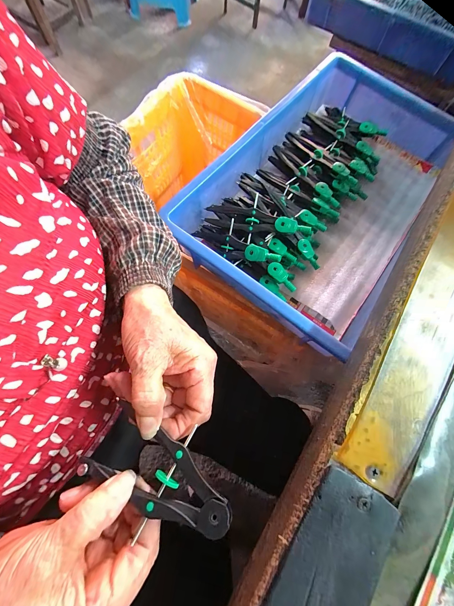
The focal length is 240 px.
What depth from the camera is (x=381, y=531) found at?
0.480 feet

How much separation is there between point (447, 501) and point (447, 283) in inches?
6.53

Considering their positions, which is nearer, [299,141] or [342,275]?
[342,275]

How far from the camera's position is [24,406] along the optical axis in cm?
18.3

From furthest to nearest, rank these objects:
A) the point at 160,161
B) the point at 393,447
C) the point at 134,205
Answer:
the point at 160,161
the point at 134,205
the point at 393,447

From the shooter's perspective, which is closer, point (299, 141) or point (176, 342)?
point (176, 342)

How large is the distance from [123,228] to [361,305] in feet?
1.031

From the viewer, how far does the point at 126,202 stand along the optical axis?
268mm

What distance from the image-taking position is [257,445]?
464 millimetres

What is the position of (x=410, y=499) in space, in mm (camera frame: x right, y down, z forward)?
(121, 129, 158)

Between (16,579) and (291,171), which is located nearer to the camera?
(16,579)

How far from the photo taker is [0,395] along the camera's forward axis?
0.152 meters

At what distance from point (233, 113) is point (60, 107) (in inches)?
16.06

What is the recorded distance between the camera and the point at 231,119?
1.681 feet

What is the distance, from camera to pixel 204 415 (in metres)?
0.184

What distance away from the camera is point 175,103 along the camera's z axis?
19.48 inches

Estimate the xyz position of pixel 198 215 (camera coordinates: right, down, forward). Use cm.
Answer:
(-3.9, -12.4, 35.0)

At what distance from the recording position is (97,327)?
22.0 centimetres

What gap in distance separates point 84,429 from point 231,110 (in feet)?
1.938

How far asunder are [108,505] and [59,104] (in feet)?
0.943

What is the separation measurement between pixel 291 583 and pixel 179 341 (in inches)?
6.27

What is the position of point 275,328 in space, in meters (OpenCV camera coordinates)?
(0.073, 0.038, 0.366)

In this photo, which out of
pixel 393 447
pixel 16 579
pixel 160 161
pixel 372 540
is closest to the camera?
pixel 16 579
